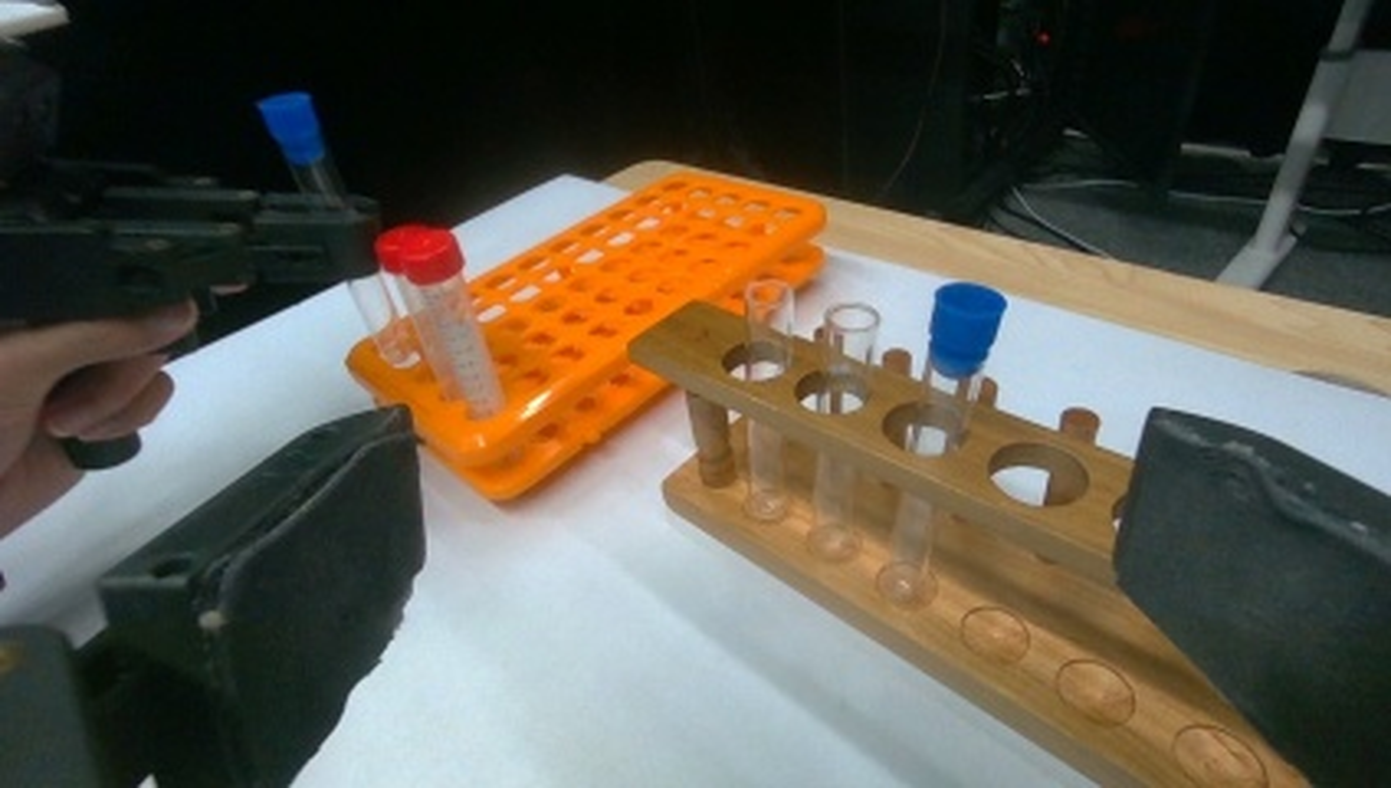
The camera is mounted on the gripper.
Suppose the image is cut in two down the middle and only the right piece is saved. Is the blue cap at (969, 306) in the saved piece?
yes

In an upside-down mirrored copy of this picture, flipped only top to bottom, which half holds the blue cap at (969, 306): right or left?
right

